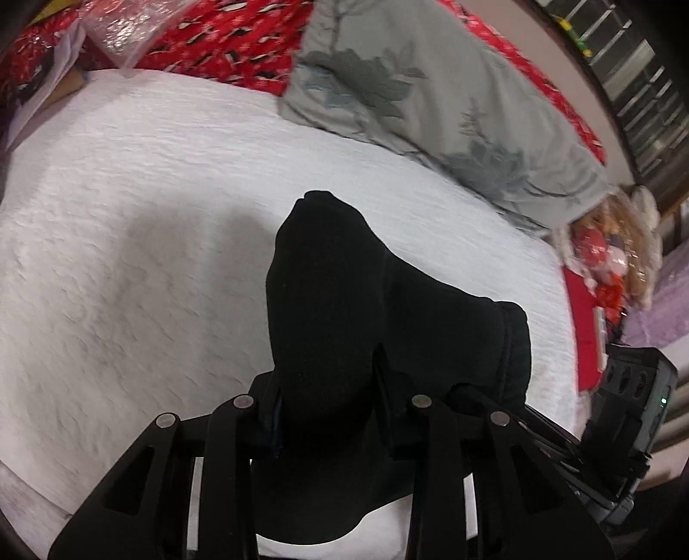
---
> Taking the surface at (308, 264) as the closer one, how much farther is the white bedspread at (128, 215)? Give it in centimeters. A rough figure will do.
Around 8 cm deeper.
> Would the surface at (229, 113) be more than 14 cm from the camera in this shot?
Yes
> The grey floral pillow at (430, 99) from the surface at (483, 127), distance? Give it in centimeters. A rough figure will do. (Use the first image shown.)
Approximately 9 cm.
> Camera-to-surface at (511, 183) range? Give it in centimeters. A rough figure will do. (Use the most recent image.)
It's 37 cm away.
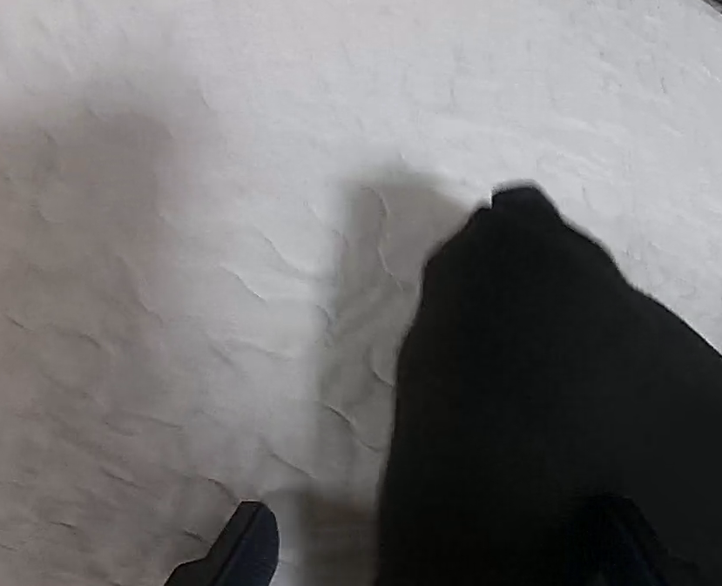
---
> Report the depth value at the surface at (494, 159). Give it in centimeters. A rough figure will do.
The camera is 18 cm from the surface at (494, 159).
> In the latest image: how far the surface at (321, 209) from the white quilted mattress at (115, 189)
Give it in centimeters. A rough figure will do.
I'd say 6 cm.
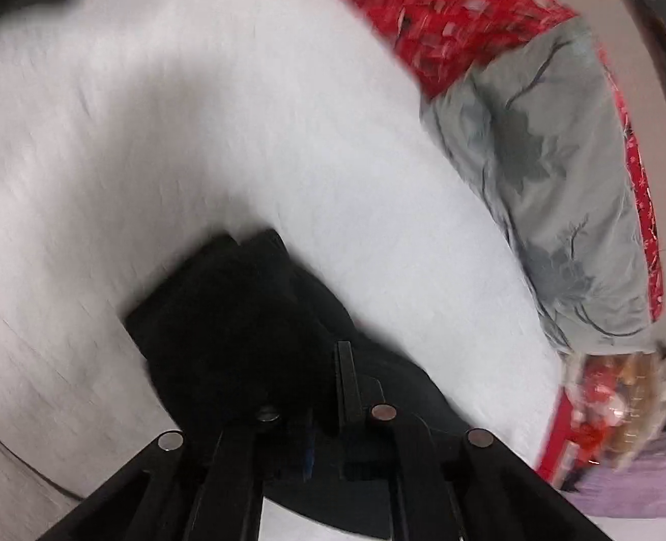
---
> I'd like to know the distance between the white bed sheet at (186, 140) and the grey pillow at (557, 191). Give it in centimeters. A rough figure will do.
Best guess: 43 cm.
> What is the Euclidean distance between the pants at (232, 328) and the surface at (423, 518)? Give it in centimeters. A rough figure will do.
It comes to 14 cm.
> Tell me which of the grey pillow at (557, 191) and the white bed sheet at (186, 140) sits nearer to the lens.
Closer: the white bed sheet
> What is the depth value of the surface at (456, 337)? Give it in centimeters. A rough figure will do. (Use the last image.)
The camera is 33 cm from the surface at (456, 337).
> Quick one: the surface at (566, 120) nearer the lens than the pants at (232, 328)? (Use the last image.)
No
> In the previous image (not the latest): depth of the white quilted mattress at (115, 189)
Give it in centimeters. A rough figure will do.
It's 13 cm away.
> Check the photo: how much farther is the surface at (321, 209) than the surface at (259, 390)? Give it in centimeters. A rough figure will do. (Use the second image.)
Around 2 cm deeper.
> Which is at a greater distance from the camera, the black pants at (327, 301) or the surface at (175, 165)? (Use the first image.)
The surface at (175, 165), it's more distant.
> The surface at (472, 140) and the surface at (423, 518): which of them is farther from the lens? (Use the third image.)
Farther: the surface at (472, 140)
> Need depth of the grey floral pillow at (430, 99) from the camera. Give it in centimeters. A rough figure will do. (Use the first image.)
Approximately 28 cm.
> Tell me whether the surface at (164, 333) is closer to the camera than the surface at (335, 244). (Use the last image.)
Yes
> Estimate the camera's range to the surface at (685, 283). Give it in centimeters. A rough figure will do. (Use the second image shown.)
19 cm from the camera.
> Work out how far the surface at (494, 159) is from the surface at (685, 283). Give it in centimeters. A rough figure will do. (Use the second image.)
10 cm or so.
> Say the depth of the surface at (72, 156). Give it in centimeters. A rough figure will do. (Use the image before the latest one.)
About 13 cm from the camera.
